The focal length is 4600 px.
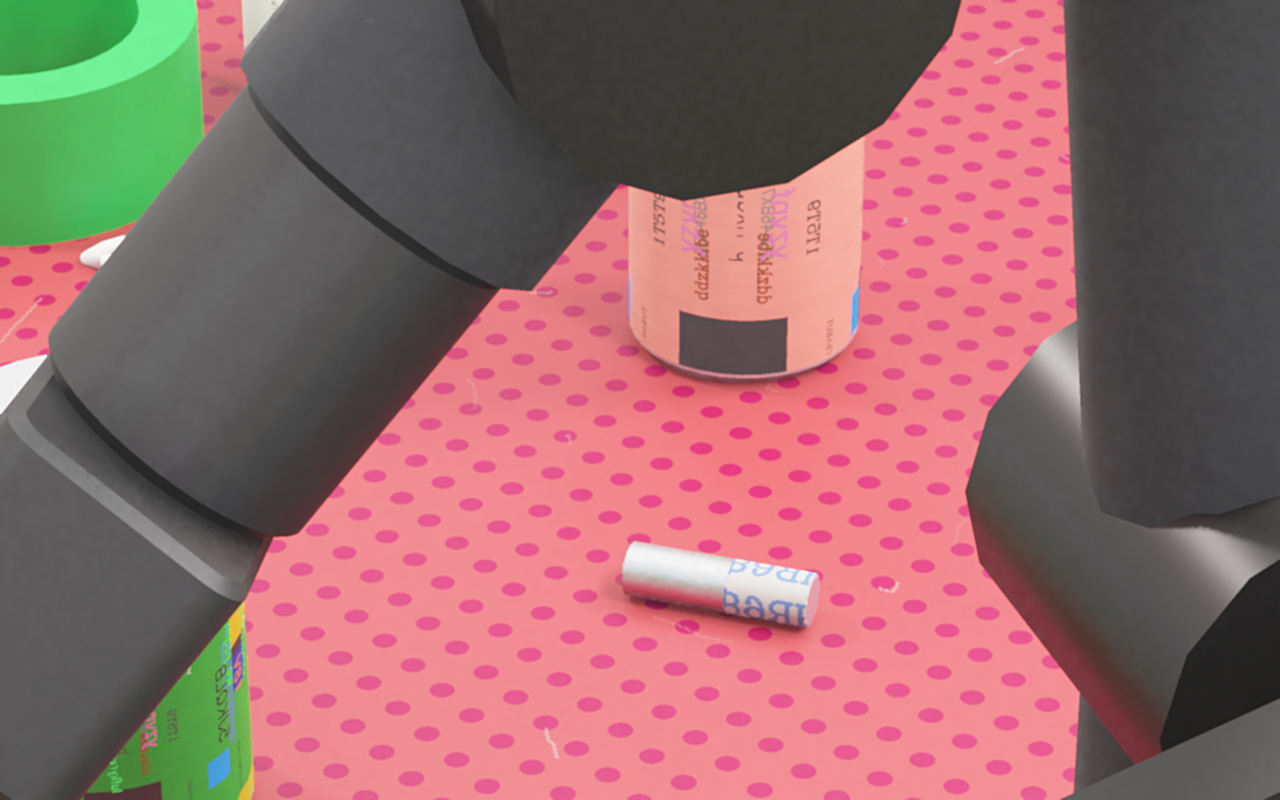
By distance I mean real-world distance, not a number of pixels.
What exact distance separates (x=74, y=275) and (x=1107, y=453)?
0.536m

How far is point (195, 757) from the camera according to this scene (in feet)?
3.584

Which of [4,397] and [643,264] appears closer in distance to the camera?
[4,397]

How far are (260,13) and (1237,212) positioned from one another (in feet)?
2.076

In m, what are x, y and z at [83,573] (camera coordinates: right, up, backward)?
(-0.093, -0.029, -0.766)

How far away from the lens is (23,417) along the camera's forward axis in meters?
0.766

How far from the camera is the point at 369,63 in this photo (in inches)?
29.92

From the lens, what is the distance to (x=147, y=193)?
137.6cm

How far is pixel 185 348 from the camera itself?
775 mm

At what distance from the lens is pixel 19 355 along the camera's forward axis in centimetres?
131.2

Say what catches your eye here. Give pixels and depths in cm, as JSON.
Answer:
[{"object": "battery", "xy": [720, 584], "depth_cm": 119.3}]

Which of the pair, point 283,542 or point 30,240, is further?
point 30,240

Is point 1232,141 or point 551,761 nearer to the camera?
point 1232,141

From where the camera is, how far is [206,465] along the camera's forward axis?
77.9 cm

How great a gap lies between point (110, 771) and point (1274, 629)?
0.331 m

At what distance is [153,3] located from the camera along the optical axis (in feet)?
4.571

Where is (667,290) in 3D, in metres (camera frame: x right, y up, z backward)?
(0.008, 0.031, -1.288)

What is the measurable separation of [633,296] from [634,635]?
5.72 inches
